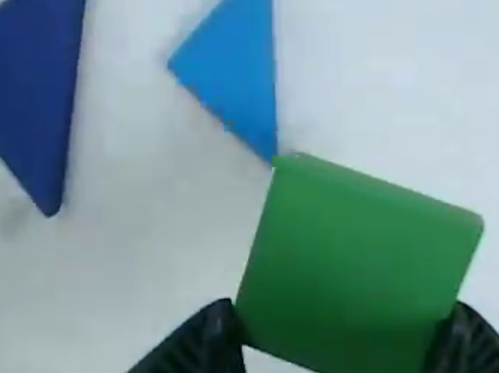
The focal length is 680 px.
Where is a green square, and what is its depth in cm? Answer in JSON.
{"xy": [357, 269], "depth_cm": 12.0}
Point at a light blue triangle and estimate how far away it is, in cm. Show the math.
Pixel: (233, 57)
Endpoints: (168, 63), (274, 60)
Span in pixels = √((274 - 168)² + (63 - 60)²) = 106 px
Physical span ≈ 2.5 cm
Depth = focal length × physical span / span in pixels = 680 × 2.5 / 106 = 16.0 cm
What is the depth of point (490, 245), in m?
0.177
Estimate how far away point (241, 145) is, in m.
0.170
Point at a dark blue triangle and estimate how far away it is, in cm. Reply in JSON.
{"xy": [18, 66], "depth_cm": 16.2}
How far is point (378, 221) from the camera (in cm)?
11.7
